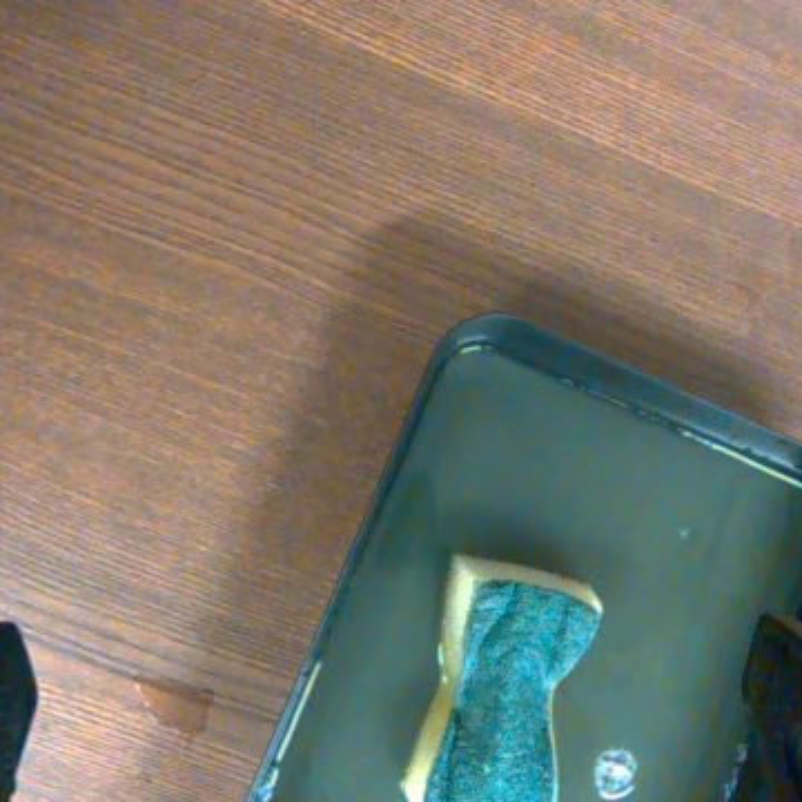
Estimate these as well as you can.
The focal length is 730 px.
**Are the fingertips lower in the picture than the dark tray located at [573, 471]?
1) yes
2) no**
1

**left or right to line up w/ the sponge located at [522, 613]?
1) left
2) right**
2

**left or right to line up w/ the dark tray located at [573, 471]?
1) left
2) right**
2

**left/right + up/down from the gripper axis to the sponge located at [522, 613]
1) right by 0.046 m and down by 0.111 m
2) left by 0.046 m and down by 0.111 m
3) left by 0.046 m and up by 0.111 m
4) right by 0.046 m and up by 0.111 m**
1

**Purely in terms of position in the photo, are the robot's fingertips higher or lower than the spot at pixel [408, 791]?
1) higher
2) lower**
1

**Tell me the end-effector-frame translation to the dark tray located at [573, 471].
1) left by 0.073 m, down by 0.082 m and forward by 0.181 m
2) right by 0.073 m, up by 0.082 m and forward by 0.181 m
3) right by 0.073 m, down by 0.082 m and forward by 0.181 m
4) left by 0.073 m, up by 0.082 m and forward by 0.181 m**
3

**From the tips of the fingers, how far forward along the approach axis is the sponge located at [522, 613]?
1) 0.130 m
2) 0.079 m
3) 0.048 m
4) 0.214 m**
1

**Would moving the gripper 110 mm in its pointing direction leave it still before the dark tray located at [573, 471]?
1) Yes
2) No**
1

